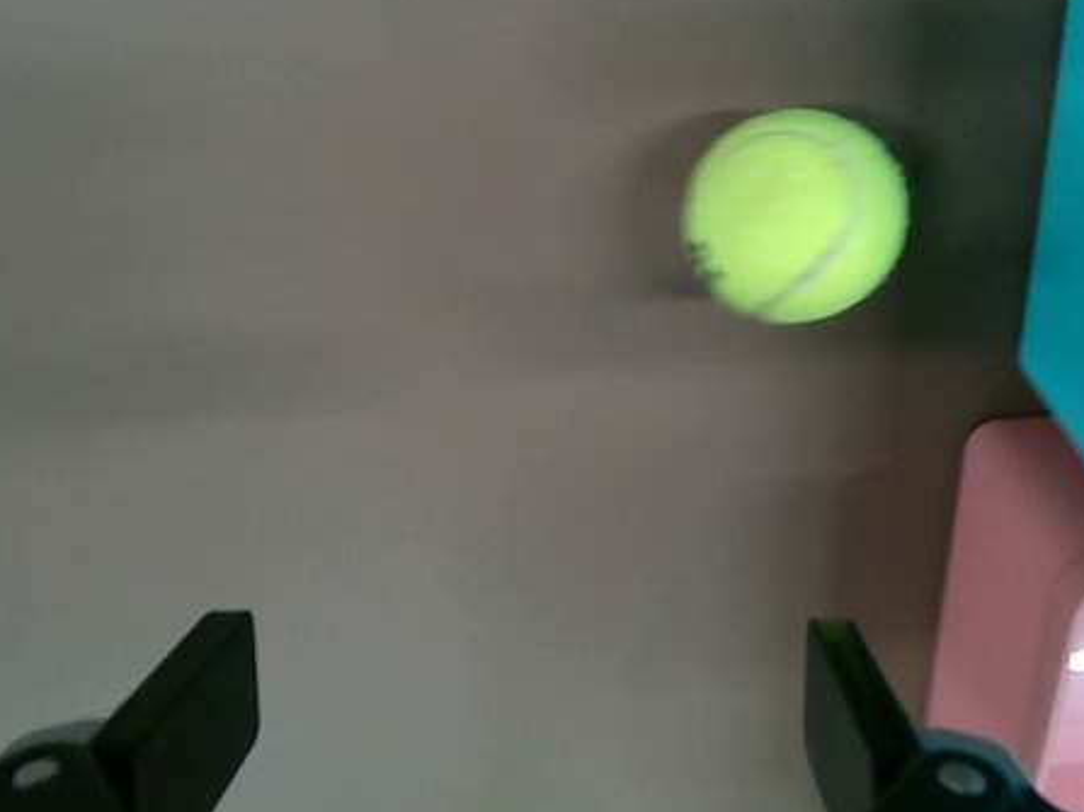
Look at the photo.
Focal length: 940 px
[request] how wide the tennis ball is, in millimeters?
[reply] About 71 mm, judging by the image.
